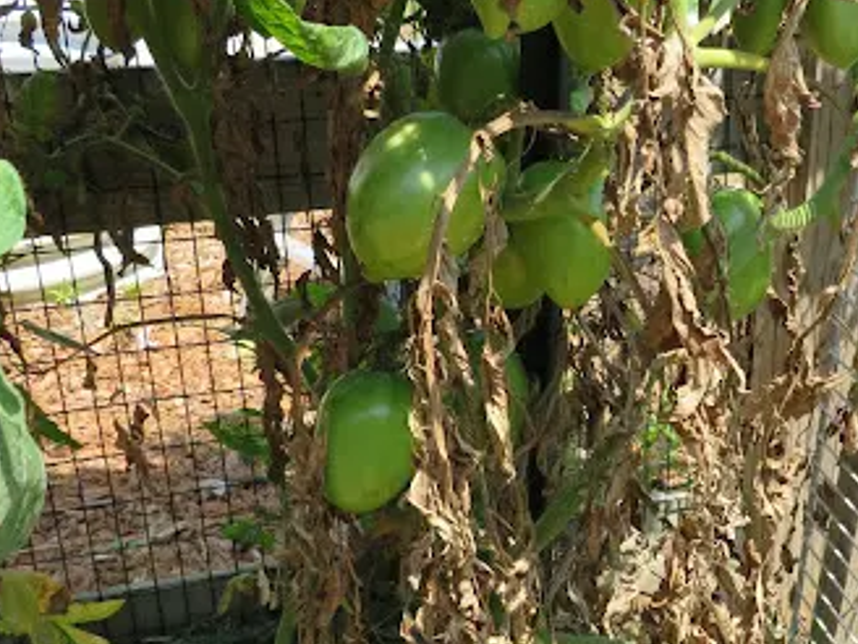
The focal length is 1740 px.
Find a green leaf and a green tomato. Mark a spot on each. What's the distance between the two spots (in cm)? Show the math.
Green leaf: at (1, 485), depth ≈ 59.4 cm
Green tomato: at (414, 195), depth ≈ 68.5 cm
Difference in the image plane ≈ 16.7 cm
Depth difference = 68.5 - 59.4 = 9.1 cm
Distance = sqrt(difference in the image plane^2 + depth difference^2) = sqrt(16.7^2 + 9.1^2) = 19.0 cm
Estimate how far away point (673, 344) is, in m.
0.760
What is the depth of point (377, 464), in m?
0.770
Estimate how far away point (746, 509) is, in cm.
90.7
